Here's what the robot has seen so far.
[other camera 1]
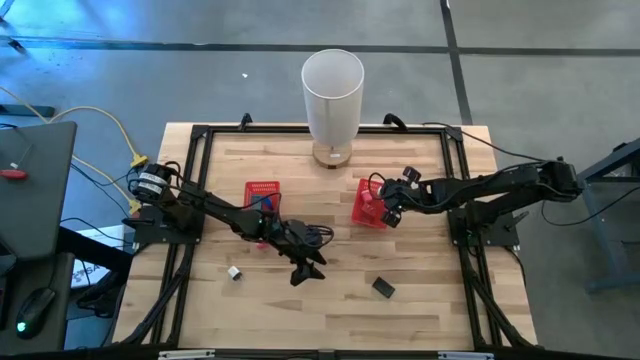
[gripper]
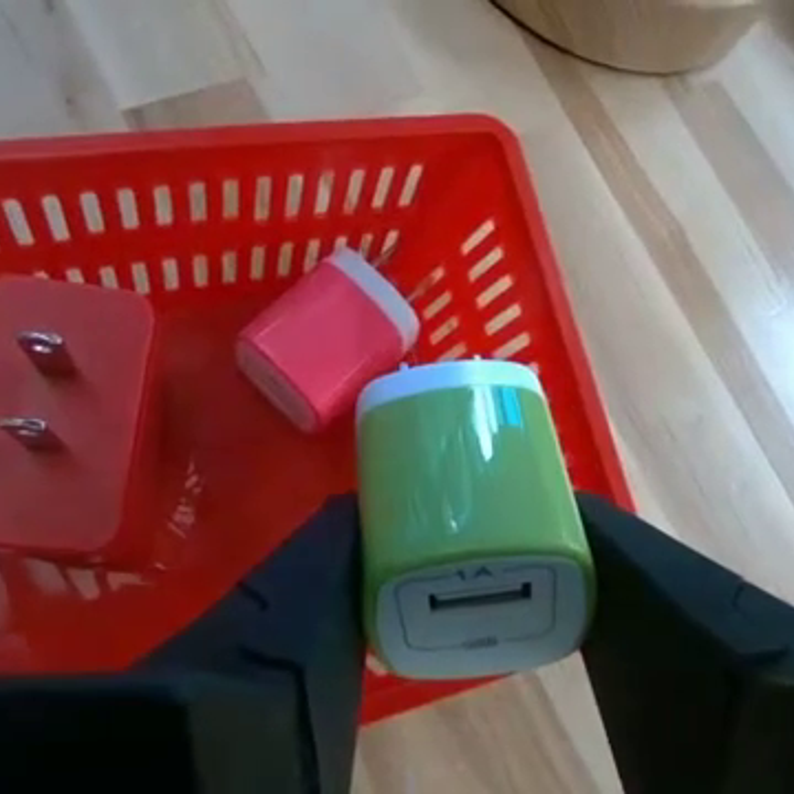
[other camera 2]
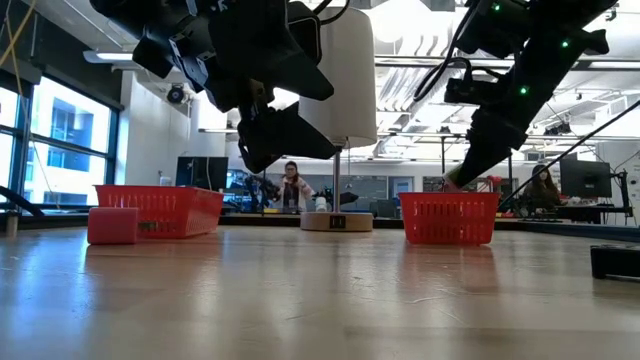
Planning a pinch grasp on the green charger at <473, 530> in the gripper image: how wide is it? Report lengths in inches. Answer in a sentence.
The width of the green charger at <473, 530> in the gripper image is 1.0 inches.

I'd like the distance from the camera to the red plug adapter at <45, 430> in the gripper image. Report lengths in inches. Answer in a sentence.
The z-distance from the camera to the red plug adapter at <45, 430> in the gripper image is 4.6 inches.

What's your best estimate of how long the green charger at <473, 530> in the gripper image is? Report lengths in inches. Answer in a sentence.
End to end, the green charger at <473, 530> in the gripper image spans about 1.6 inches.

